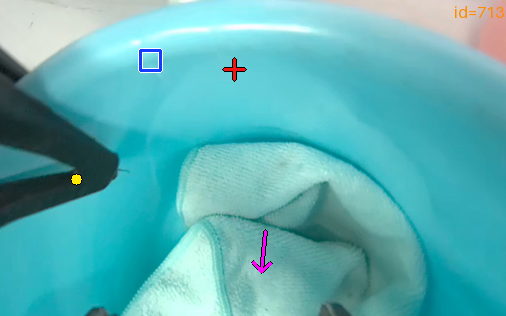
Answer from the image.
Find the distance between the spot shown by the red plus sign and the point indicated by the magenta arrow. 12.0 cm
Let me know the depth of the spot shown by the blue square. 10.6 cm
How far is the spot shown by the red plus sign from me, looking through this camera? 11.1 cm
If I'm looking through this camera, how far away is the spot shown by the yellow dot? 11.9 cm
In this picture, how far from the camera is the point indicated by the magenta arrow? 19.2 cm
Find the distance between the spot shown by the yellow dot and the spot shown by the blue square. 5.2 cm
